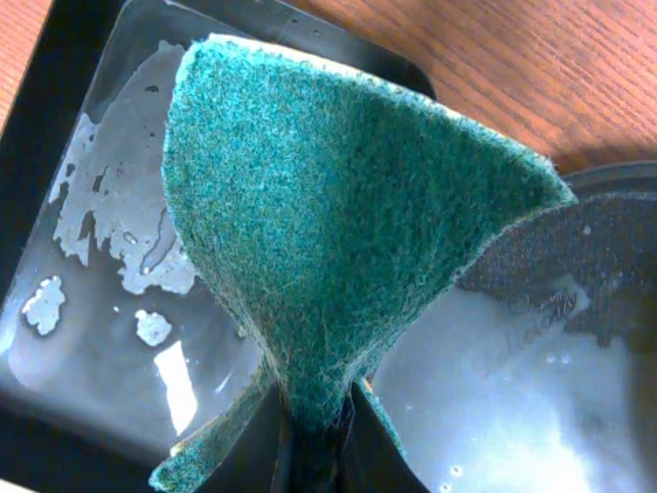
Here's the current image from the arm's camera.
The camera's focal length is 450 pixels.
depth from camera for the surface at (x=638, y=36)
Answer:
26.4 cm
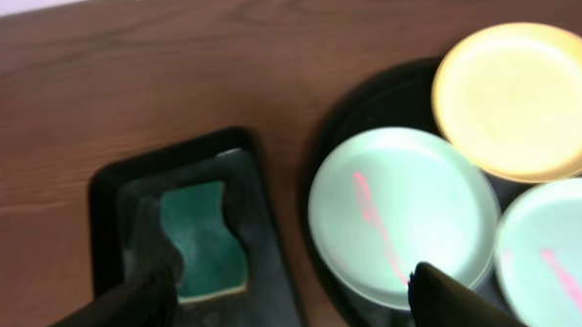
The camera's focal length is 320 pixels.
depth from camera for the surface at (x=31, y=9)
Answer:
50.8 cm
